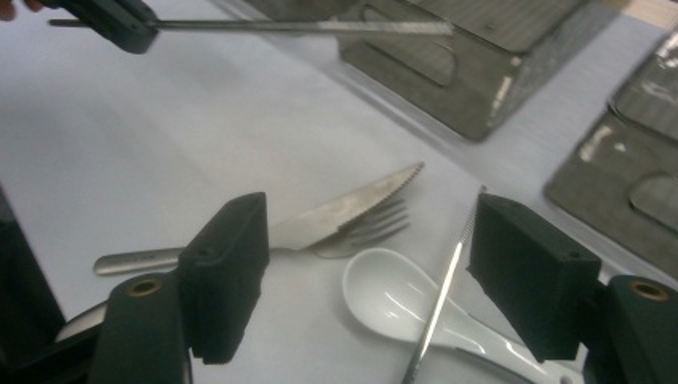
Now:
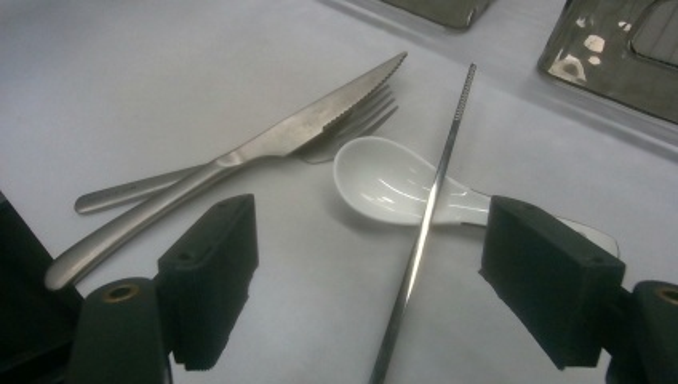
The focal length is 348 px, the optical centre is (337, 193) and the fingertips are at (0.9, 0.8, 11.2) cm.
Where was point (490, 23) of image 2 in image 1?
[504, 137]
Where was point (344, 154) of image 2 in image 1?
[356, 263]
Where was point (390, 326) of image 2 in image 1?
out of view
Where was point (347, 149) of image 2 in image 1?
[360, 259]
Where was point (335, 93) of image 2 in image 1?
[352, 194]
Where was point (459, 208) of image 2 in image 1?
[455, 335]
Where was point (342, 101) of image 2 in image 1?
[359, 203]
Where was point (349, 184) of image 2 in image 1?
[356, 293]
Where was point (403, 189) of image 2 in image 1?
[407, 306]
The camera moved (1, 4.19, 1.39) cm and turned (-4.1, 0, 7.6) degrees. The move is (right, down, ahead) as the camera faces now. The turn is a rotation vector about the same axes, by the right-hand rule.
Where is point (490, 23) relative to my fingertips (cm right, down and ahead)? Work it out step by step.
In image 1: (504, 137)
Lens distortion: small
With the camera's turn undone = (504, 137) rotated by (4.1, 0, -7.6) degrees = (496, 89)
Disparity in y = 89 - 23 = 66 px
Pixels from centre = 89 - 193 = -104 px
Depth = (focal length * move down - pixels from centre * move ahead) / disparity = (348 * 4.19 - (-104) * 1.39) / 66 = (1458.12 - (-144.56)) / 66 = 1602.68 / 66 = 24.3 cm
Right of the camera = (x - centre x) * depth / focal length = (490 - 337) * 24.3 / 348 = 10.7 cm
Down from the camera = (y - centre y) * depth / focal length = (23 - 193) * 24.3 / 348 = -11.9 cm
Offset = (right, down, depth) - fingertips = (10.7, -11.9, 24.3) - (0.9, 0.8, 11.2) = (9.8, -12.7, 13.1) cm
Between the fingers? no
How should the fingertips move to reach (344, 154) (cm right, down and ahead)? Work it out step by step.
In image 1: (356, 263)
Lens distortion: small
With the camera's turn undone = (356, 263) rotated by (4.1, 0, -7.6) degrees = (363, 234)
Disparity in y = 234 - 154 = 80 px
Pixels from centre = 234 - 193 = 41 px
Depth = (focal length * move down - pixels from centre * move ahead) / disparity = (348 * 4.19 - 41 * 1.39) / 80 = (1458.12 - 56.99) / 80 = 1401.13 / 80 = 17.5 cm
Right of the camera = (x - centre x) * depth / focal length = (344 - 337) * 17.5 / 348 = 0.4 cm
Down from the camera = (y - centre y) * depth / focal length = (154 - 193) * 17.5 / 348 = -2.0 cm
Offset = (right, down, depth) - fingertips = (0.4, -2.0, 17.5) - (0.9, 0.8, 11.2) = (-0.5, -2.8, 6.3) cm
Between the fingers? no
